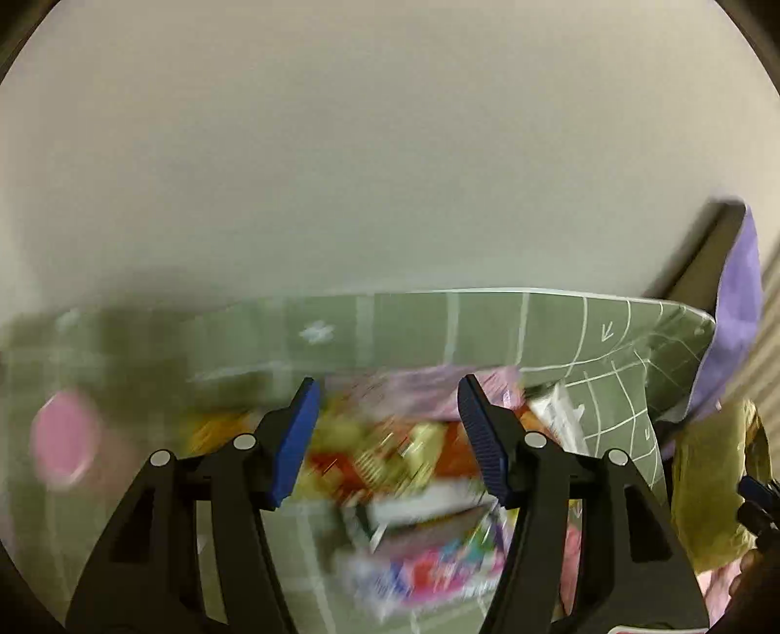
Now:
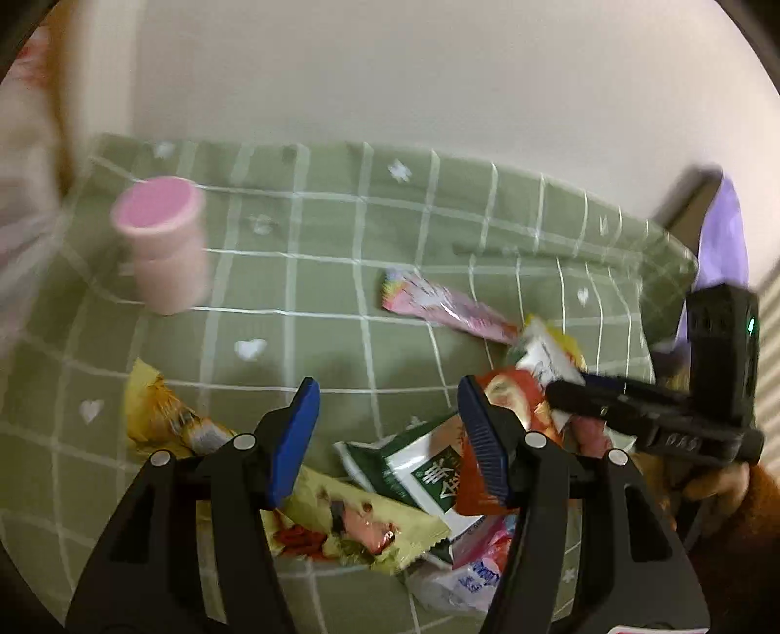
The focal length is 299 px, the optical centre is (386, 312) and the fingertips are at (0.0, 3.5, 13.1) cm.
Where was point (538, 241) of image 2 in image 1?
[522, 375]
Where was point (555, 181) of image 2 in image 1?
[544, 295]
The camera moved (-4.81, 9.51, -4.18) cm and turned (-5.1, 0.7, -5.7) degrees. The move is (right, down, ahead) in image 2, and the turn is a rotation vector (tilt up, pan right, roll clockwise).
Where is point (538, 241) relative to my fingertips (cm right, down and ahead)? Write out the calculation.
In image 1: (522, 375)
Lens distortion: too large to triangulate
Depth by eye ≈ 22.8 cm
Right of the camera ≈ 13.1 cm
Down from the camera ≈ -6.1 cm
Offset = (right, down, depth) − fingertips = (13.1, -6.1, 22.8) − (0.0, 3.5, 13.1) = (13.1, -9.6, 9.7) cm
Between the fingers? no
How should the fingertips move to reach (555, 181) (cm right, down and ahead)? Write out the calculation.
In image 1: (544, 295)
Lens distortion: too large to triangulate
Depth by eye ≈ 21.5 cm
Right of the camera ≈ 15.0 cm
Down from the camera ≈ -11.6 cm
Offset = (right, down, depth) − fingertips = (15.0, -11.6, 21.5) − (0.0, 3.5, 13.1) = (15.0, -15.1, 8.4) cm
Between the fingers? no
